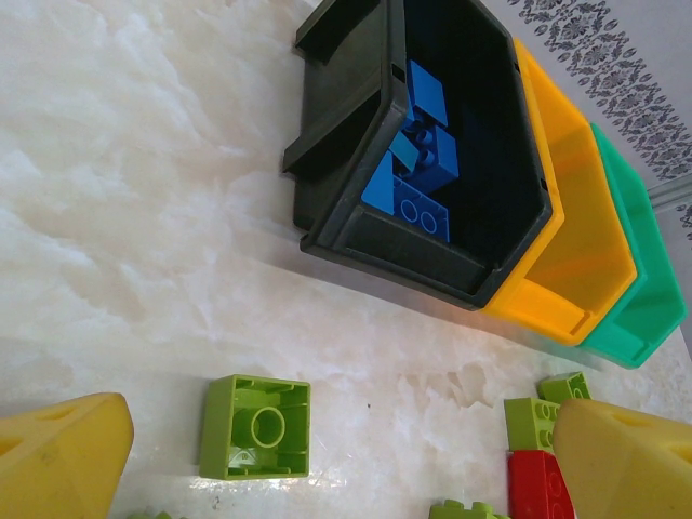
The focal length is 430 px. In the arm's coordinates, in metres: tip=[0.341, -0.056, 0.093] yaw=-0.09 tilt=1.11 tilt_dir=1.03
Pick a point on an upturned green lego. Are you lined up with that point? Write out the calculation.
Upturned green lego: pixel (254, 426)
Spot straight below the gripper: (214, 436)
Offset right in the picture ≈ 0.018 m
Offset up in the picture ≈ 0.005 m
Picture right, in the arm's axes = (cos(yaw), sin(yaw)) = (cos(-0.09), sin(-0.09)) = (0.996, -0.090)
Picture up, in the arm's axes = (-sin(yaw), cos(yaw)) = (0.090, 0.996)
Move = offset right · picture right + offset up · picture up = 0.018 · (0.996, -0.090) + 0.005 · (0.090, 0.996) = (0.018, 0.003) m
New position = tip + move = (0.341, -0.056) + (0.018, 0.003) = (0.359, -0.053) m
Length of the move = √(0.018² + 0.003²) = 0.018 m
Lined up (within 0.02 m)? 0.018 < 0.02, so yes
